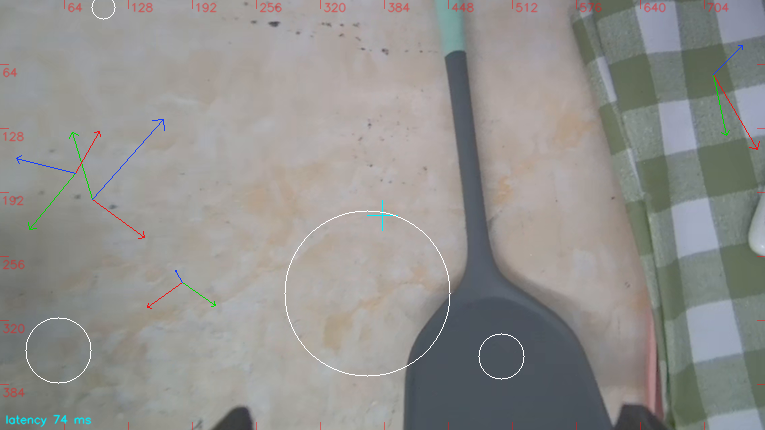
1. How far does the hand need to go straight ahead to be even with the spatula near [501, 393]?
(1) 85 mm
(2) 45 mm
1
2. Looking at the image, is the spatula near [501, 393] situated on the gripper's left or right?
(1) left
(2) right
2
